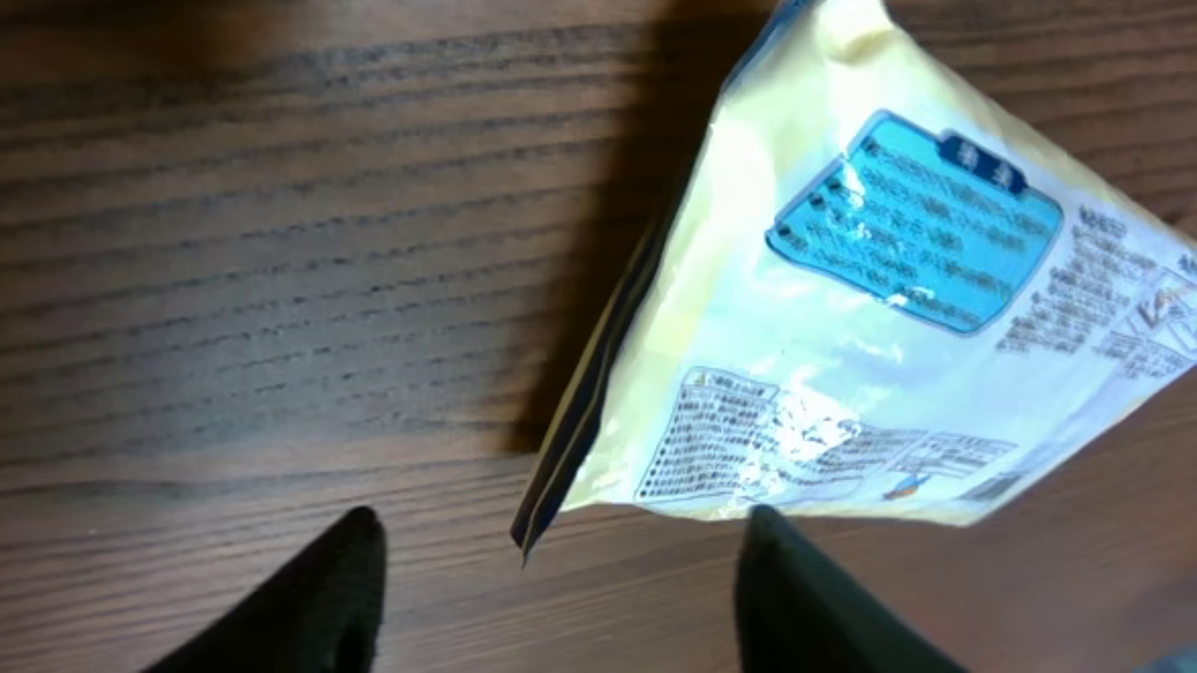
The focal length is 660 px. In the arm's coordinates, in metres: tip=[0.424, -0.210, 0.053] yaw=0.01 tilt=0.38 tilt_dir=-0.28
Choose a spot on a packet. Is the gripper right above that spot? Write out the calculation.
Packet: at (901, 310)
Going straight down, the gripper lands at: (447, 326)
Offset right in the image ≈ 0.089 m
Offset up in the image ≈ 0.007 m
Image right, in the arm's axes = (cos(yaw), sin(yaw)) = (cos(0.01), sin(0.01)) = (1.000, 0.010)
Image up, in the arm's axes = (-sin(yaw), cos(yaw)) = (-0.010, 1.000)
Move = offset right × image right + offset up × image up = 0.089 × (1.000, 0.010) + 0.007 × (-0.010, 1.000) = (0.089, 0.008) m
Target = tip + move = (0.424, -0.210) + (0.089, 0.008) = (0.513, -0.202) m
Distance to move = √(0.089² + 0.008²) = 0.089 m
Lined up (within 0.02 m)? 0.089 ≥ 0.02, so no
